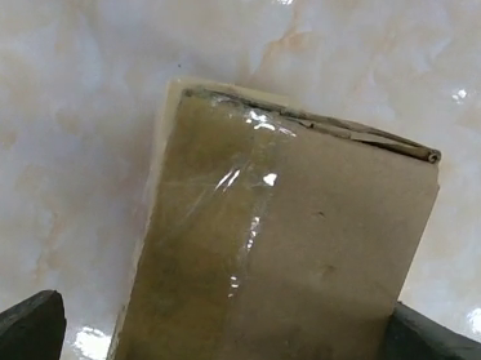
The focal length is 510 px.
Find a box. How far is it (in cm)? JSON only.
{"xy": [289, 212], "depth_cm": 11.0}
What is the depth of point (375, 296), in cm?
11.7
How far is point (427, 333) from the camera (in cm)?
10.5
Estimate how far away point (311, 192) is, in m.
0.110
